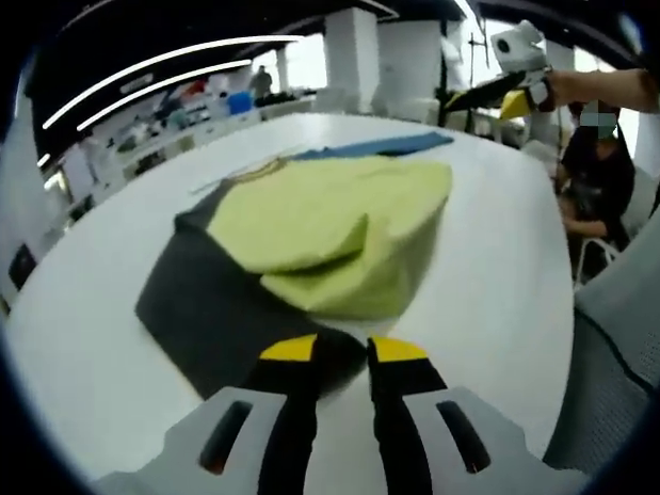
The depth of pixel column 476, row 238 is 20.6 centimeters.
Measured from the camera, pixel column 379, row 379 is 7.3 centimeters away.
Pixel column 335, row 393 has a depth from the camera of 11.7 centimeters.
Measured from the camera, the farther of pixel column 338, row 102 and pixel column 403, row 336 is pixel column 338, row 102.
The camera depth at pixel column 241, row 335 is 14.0 centimeters.
